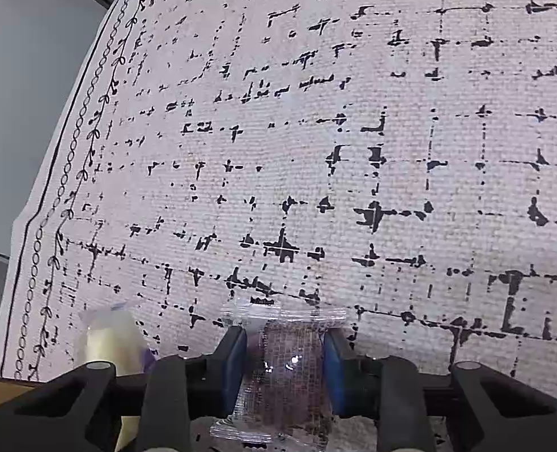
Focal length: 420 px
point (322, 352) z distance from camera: 13.2 cm.
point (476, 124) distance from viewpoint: 13.9 cm.
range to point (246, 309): 17.3 cm.
